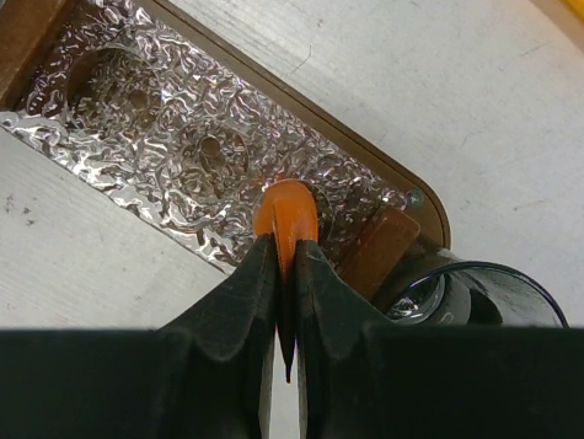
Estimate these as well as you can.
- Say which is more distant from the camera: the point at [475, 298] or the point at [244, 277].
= point at [475, 298]
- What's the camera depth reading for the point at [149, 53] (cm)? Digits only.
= 19.7
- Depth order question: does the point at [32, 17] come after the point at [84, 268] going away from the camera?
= no
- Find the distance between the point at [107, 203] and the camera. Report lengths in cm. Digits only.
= 30.2
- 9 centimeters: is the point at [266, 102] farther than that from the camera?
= yes
